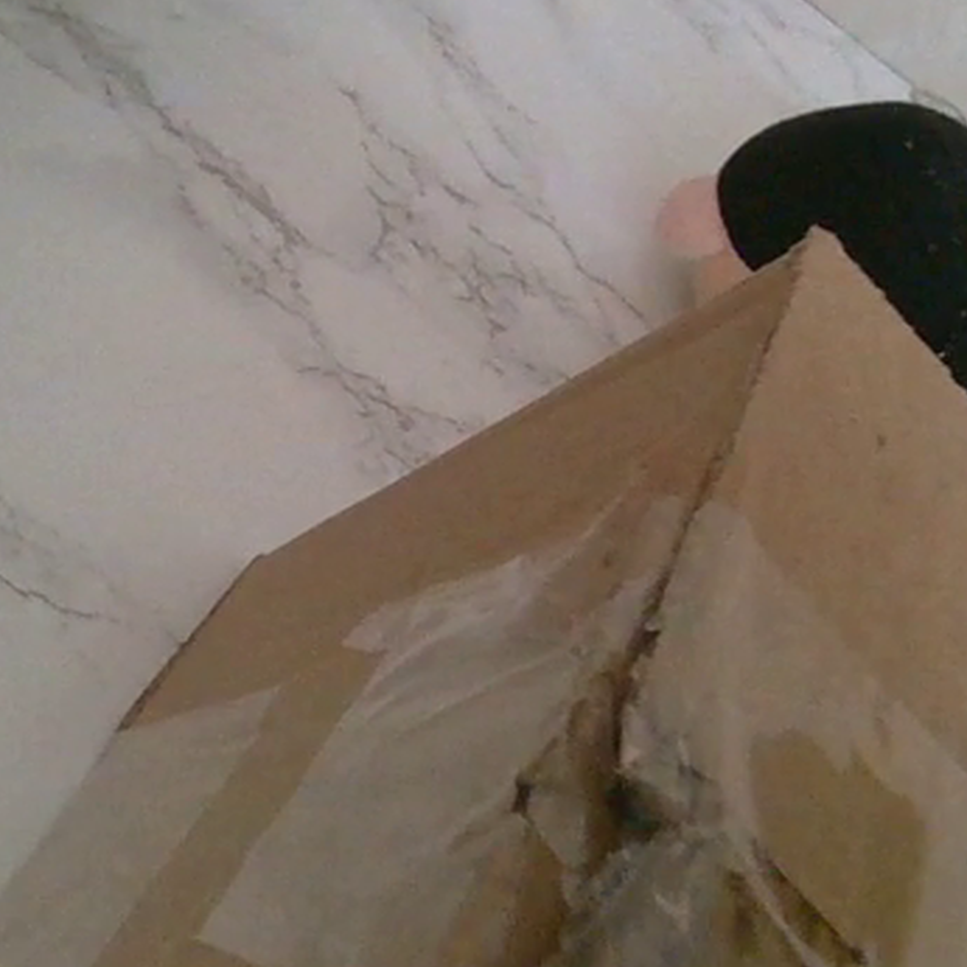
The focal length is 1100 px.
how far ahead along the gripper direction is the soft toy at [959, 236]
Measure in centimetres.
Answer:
20.9
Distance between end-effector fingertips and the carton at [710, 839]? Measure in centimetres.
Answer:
2.3
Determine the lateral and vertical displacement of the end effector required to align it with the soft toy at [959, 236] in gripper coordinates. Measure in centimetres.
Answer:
right: 12.4, then down: 2.9
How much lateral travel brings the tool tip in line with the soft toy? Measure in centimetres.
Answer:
right: 12.4
